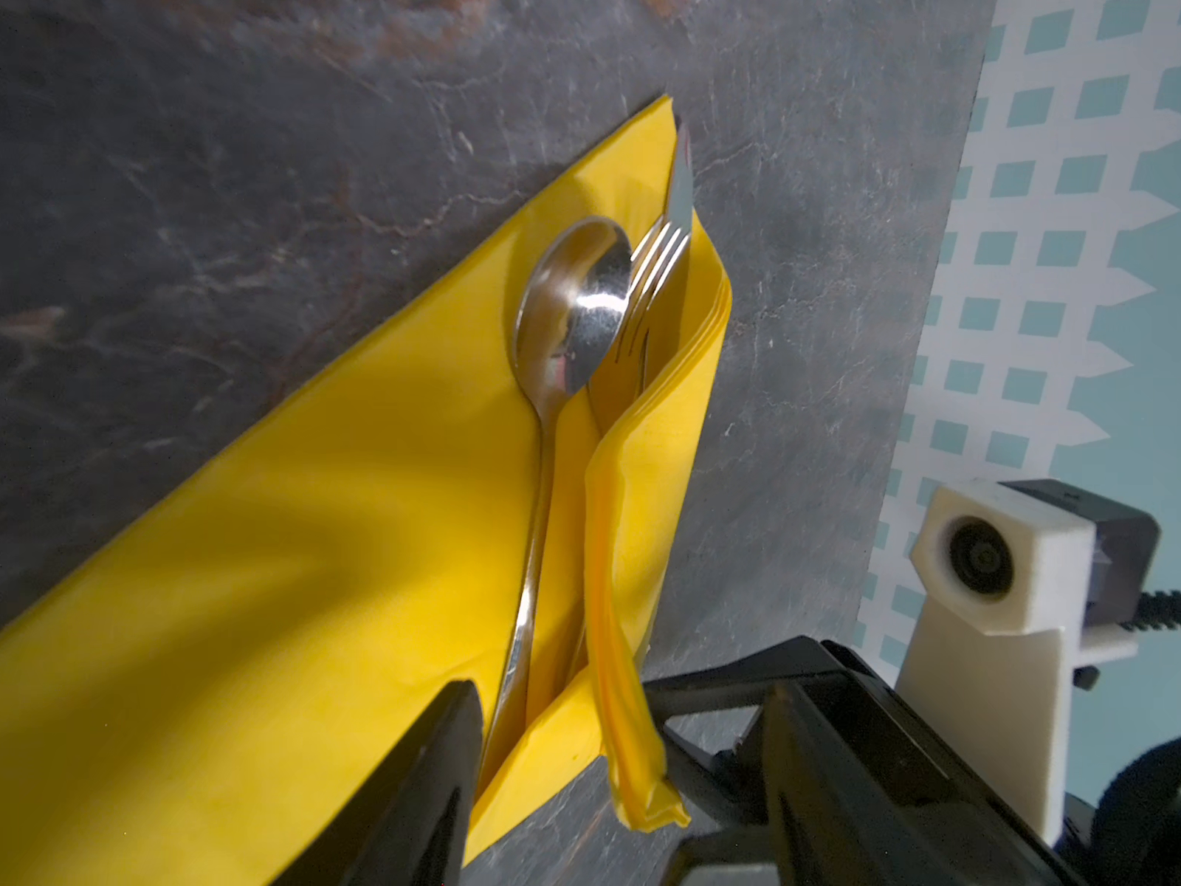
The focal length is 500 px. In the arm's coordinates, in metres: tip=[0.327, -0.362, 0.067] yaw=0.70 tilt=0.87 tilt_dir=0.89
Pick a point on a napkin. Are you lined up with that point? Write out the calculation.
Napkin: at (164, 727)
Going straight down, the gripper lands at: (461, 599)
Offset right in the picture ~ -0.055 m
Offset up in the picture ~ 0.007 m, ignoring height (the point only appears below the landing spot because of the viewpoint)
Picture right, in the arm's axes = (cos(yaw), sin(yaw)) = (cos(0.70), sin(0.70)) = (0.765, 0.644)
Picture up, in the arm's axes = (-sin(yaw), cos(yaw)) = (-0.644, 0.765)
Move = offset right * picture right + offset up * picture up = -0.055 * (0.765, 0.644) + 0.007 * (-0.644, 0.765) = (-0.047, -0.030) m
Goal = tip + move = (0.327, -0.362) + (-0.047, -0.030) = (0.280, -0.392) m
Distance to move = sqrt((-0.047)**2 + (-0.030)**2) = 0.056 m
Lined up (within 0.02 m)? 0.056 >= 0.02, so no
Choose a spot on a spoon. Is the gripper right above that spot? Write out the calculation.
Spoon: at (577, 287)
Going straight down, the gripper lands at: (461, 599)
Offset right in the picture ~ 0.029 m
Offset up in the picture ~ 0.071 m
Picture right, in the arm's axes = (cos(yaw), sin(yaw)) = (cos(0.70), sin(0.70)) = (0.765, 0.644)
Picture up, in the arm's axes = (-sin(yaw), cos(yaw)) = (-0.644, 0.765)
Move = offset right * picture right + offset up * picture up = 0.029 * (0.765, 0.644) + 0.071 * (-0.644, 0.765) = (-0.024, 0.073) m
Goal = tip + move = (0.327, -0.362) + (-0.024, 0.073) = (0.303, -0.289) m
Distance to move = sqrt((-0.024)**2 + 0.073**2) = 0.077 m
Lined up (within 0.02 m)? 0.077 >= 0.02, so no
